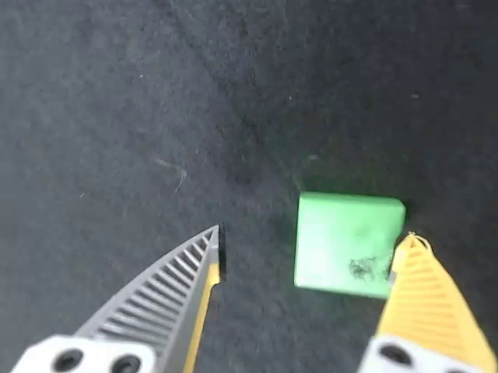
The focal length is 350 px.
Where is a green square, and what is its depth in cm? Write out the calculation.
Location: (348, 233)
Endpoints: (297, 239), (393, 248)
Span in pixels = √((393 - 297)² + (248 - 239)²) = 96 px
Real span ≈ 3.3 cm
Distance from the camera = focal length · real span / span in pixels = 350 · 3.3 / 96 = 12.0 cm
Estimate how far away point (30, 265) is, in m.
0.180
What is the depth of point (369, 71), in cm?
11.1
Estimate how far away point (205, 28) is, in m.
0.120
